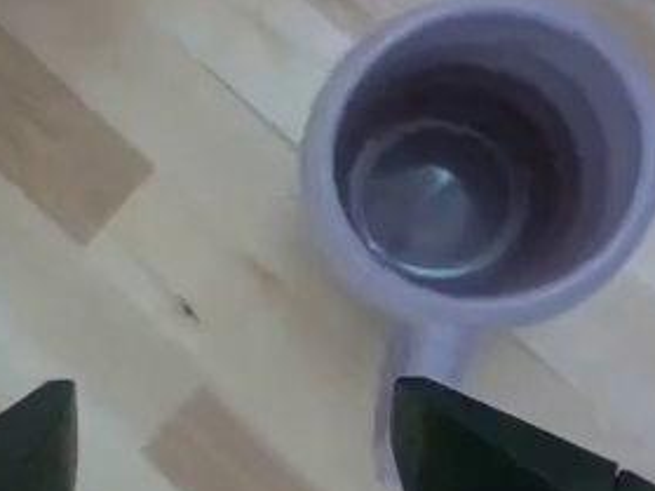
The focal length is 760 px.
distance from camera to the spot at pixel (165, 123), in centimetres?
It's about 30.6 cm away.
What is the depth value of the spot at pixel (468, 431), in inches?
About 3.5 in.
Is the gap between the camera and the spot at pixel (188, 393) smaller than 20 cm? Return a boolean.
False
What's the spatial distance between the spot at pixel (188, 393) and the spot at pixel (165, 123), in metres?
Roughly 0.110 m in a straight line.
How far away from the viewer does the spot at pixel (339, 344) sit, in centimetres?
That's 30.1 cm.
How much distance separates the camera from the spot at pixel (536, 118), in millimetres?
Roughly 252 mm from the viewpoint.
